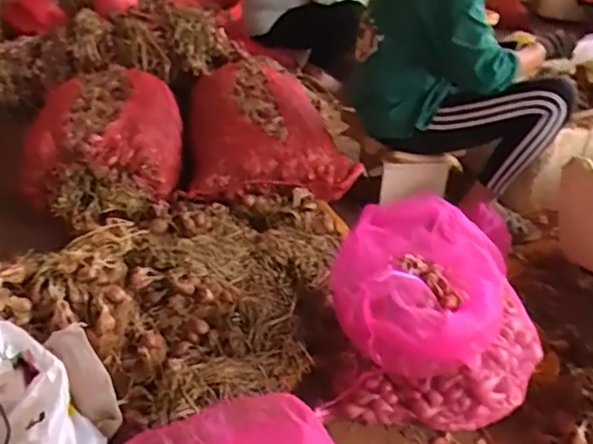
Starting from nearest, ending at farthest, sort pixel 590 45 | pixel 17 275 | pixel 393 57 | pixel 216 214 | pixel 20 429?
pixel 20 429, pixel 17 275, pixel 216 214, pixel 393 57, pixel 590 45

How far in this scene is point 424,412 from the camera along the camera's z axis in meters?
1.015

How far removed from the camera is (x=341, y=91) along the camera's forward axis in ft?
7.630

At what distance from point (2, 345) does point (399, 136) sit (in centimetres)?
104.8

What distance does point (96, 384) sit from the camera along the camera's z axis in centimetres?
94.9

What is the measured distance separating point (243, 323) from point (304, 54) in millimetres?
1769

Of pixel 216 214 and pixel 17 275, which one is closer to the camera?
pixel 17 275

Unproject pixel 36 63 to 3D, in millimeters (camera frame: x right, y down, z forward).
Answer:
(-736, -448, 1660)

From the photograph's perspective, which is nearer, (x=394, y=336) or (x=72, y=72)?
(x=394, y=336)

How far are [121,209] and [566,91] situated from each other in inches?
43.27

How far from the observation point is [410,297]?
1.018 metres

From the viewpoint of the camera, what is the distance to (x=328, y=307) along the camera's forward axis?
48.10 inches

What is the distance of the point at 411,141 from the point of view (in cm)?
153.0

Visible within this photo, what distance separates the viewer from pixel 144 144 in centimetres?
135.9

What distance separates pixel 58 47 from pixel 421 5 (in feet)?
3.366

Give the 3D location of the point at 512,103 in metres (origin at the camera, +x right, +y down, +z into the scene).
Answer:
(0.536, -0.295, 1.457)

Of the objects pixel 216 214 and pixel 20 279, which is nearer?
pixel 20 279

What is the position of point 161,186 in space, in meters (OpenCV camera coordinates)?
(-0.319, -0.083, 1.387)

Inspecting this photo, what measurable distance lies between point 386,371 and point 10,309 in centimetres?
65.0

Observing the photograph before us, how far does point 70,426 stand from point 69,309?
0.199 m

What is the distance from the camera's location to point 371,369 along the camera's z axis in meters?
1.056

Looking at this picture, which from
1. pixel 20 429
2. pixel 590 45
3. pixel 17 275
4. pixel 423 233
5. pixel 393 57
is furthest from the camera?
pixel 590 45

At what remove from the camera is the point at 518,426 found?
1101mm
